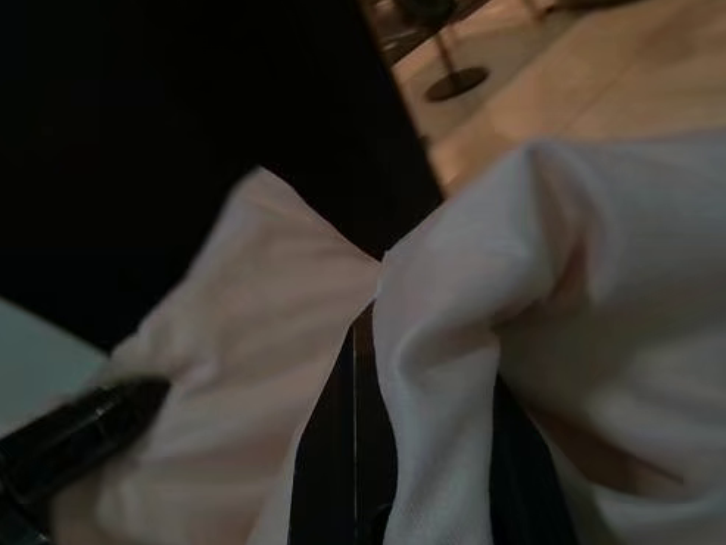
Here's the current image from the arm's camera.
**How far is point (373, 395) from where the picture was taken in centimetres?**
Measured from the camera, point (373, 395) is 7.6 centimetres away.

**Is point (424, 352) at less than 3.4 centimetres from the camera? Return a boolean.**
False

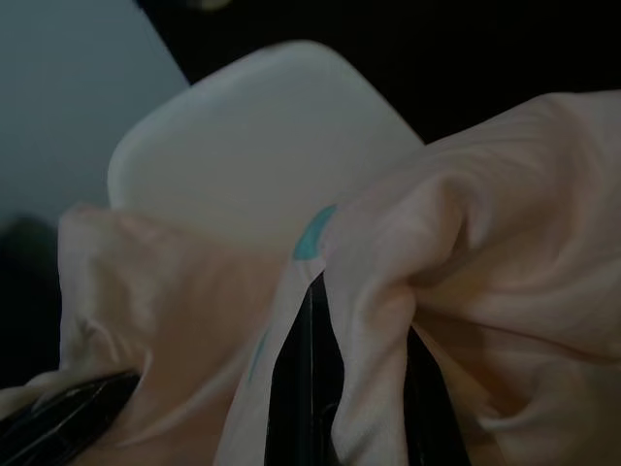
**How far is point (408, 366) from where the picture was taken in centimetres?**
Measured from the camera, point (408, 366) is 7.0 centimetres away.

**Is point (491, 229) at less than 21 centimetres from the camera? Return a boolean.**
True

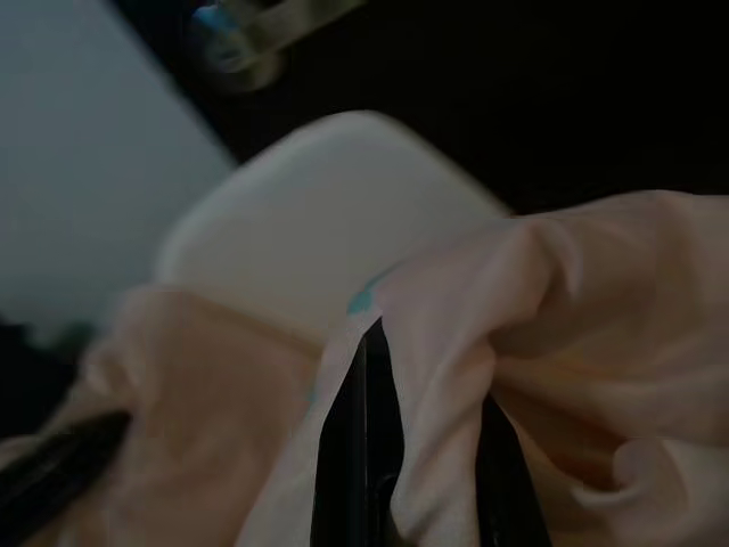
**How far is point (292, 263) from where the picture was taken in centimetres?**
Measured from the camera, point (292, 263) is 38.6 centimetres away.

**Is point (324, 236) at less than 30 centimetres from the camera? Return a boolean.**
False

